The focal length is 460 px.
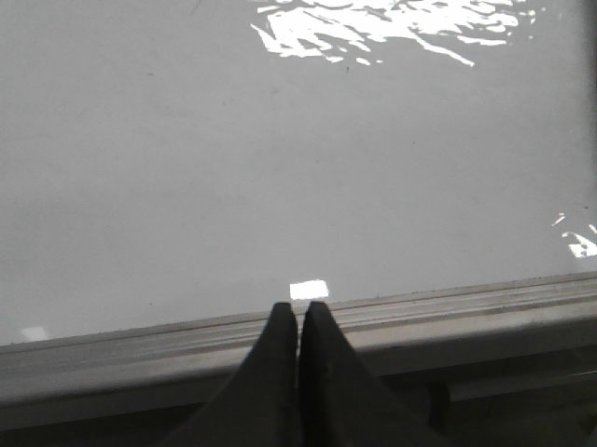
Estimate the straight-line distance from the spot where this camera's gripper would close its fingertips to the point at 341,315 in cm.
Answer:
6.1

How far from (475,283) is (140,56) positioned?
0.525 feet

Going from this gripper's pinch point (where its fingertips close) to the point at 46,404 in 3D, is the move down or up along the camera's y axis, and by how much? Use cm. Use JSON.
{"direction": "down", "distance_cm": 3.5}

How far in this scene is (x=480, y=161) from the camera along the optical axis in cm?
19.1

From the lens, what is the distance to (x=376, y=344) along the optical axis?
171 mm

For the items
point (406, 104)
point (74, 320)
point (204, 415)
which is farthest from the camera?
point (406, 104)

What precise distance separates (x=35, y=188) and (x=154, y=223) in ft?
0.146

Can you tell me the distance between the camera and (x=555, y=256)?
0.190 metres

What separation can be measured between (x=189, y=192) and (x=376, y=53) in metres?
0.095

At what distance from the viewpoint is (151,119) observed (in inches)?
7.04

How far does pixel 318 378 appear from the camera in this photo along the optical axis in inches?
3.18

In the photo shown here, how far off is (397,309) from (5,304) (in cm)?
14.4

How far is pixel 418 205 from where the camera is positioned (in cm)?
18.6

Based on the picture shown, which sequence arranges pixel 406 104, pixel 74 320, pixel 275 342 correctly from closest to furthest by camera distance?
pixel 275 342, pixel 74 320, pixel 406 104

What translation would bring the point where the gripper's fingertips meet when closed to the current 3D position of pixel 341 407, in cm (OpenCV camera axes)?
(0.7, -0.2, -4.6)

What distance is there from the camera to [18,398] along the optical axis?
0.517ft

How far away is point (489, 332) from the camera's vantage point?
0.177 m

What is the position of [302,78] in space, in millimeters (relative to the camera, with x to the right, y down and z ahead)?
(1, -51, 187)

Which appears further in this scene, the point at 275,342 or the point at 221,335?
the point at 221,335

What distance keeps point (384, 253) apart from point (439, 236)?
24 mm

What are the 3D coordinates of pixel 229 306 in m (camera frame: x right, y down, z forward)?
(-0.026, 0.039, 0.174)

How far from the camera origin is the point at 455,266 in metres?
0.185

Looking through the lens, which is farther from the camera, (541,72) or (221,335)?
(541,72)

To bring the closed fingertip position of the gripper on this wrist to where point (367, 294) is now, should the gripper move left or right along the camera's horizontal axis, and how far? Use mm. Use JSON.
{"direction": "right", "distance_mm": 27}

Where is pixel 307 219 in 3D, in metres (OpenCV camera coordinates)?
(0.003, 0.006, 0.181)

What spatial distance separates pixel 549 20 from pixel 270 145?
0.134 metres

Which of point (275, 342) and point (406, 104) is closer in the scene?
point (275, 342)
